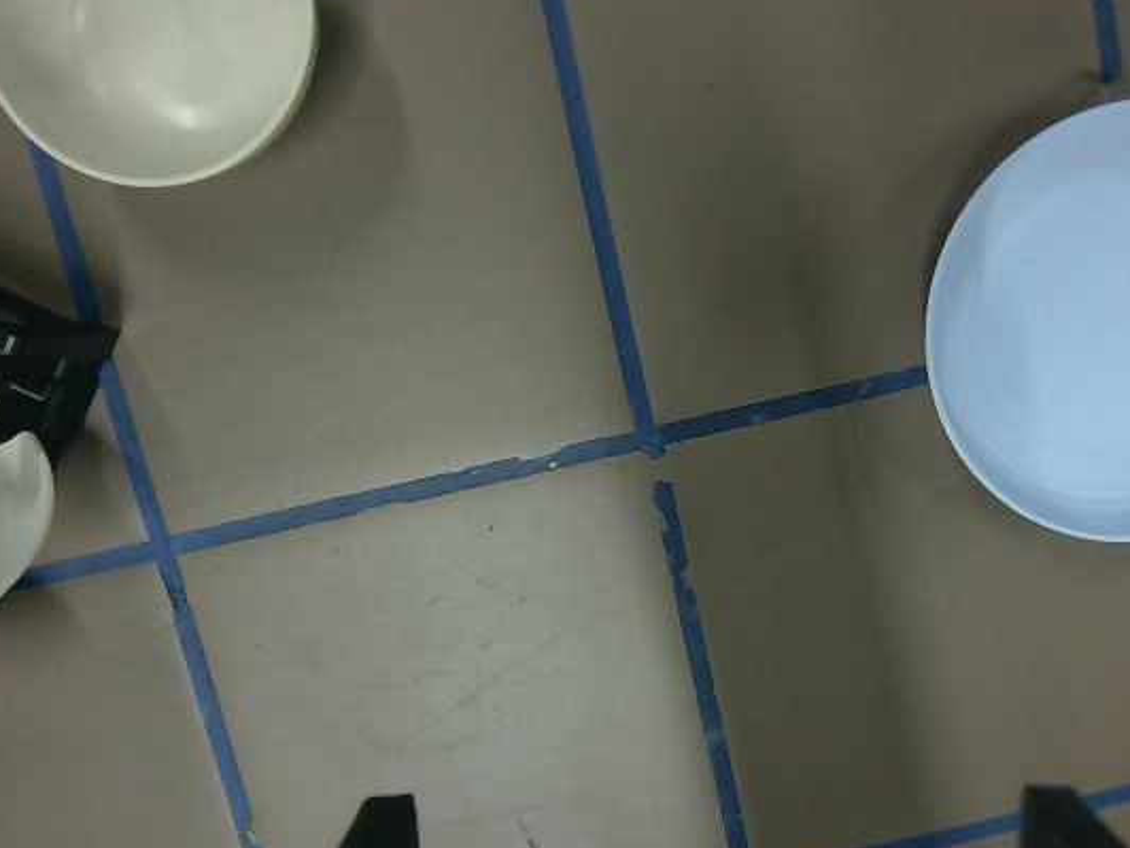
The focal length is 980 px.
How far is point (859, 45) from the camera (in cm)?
44.9
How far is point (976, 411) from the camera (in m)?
0.47
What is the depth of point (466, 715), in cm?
49.2
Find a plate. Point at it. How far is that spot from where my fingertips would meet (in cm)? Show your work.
Where the fingertips would meet: at (710, 814), depth ≈ 16.0 cm
Plate: at (1118, 317), depth ≈ 46.9 cm
Ahead = object depth - fingertip depth = 46.9 - 16.0 = 30.9 cm
Right of the fingertips ≈ 21.8 cm
Down from the fingertips ≈ -12.6 cm
Total distance = √(ahead² + right² + down²) = √(30.9² + 21.8² + (-12.6)²) = 39.9 cm
